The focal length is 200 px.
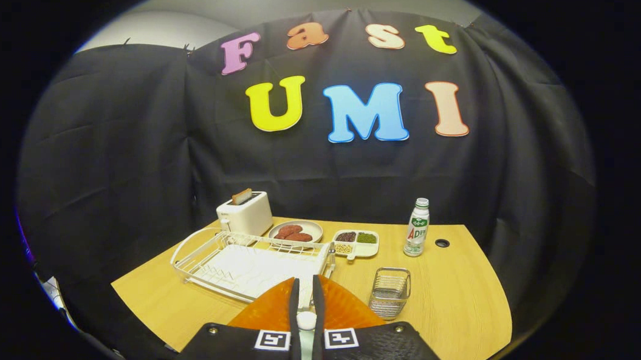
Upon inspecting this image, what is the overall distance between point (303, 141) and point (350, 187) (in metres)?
0.317

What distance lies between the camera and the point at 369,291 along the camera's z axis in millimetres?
393

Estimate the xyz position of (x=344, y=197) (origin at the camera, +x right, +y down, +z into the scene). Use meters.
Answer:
(0.108, 0.090, 0.892)

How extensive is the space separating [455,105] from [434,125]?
181 mm

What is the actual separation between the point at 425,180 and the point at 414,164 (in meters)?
0.098

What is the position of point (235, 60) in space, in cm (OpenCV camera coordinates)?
(-44.9, -78.5, 84.0)

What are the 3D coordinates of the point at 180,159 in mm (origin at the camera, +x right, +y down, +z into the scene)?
(-780, -153, 915)

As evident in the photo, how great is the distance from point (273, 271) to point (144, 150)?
3.012ft

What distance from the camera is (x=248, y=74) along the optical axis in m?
0.854

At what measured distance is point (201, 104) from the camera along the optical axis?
93.1cm

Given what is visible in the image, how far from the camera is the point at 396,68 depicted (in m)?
0.717

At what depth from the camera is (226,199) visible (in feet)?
3.301

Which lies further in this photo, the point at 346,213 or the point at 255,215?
the point at 346,213

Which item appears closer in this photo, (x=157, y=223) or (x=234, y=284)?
(x=234, y=284)

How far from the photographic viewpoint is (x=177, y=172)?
904 mm

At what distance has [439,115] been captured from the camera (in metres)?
0.719

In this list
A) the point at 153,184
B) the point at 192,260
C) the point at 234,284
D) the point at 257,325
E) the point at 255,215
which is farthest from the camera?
the point at 153,184

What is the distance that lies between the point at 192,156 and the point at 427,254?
1254mm

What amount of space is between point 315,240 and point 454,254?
48.3cm

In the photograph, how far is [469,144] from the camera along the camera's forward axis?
27.57 inches

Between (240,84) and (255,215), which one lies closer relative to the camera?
(255,215)

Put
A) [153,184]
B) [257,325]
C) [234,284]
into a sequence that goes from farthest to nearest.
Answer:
[153,184]
[234,284]
[257,325]

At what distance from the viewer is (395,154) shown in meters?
0.805
